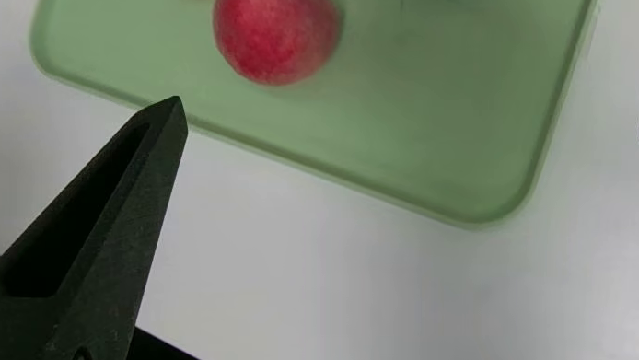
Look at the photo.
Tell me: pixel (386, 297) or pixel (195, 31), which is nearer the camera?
Pixel (386, 297).

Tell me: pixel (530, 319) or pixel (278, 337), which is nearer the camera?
Pixel (530, 319).

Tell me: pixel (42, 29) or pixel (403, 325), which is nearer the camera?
Pixel (403, 325).

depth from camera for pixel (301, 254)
38.1 centimeters.

